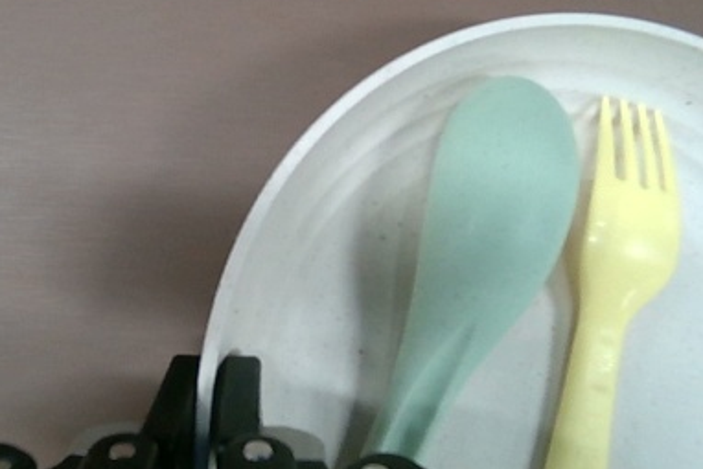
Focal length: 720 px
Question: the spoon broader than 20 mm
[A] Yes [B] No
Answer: [A]

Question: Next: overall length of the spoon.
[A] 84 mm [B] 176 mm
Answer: [A]

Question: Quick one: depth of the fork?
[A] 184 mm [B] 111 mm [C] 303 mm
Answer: [A]

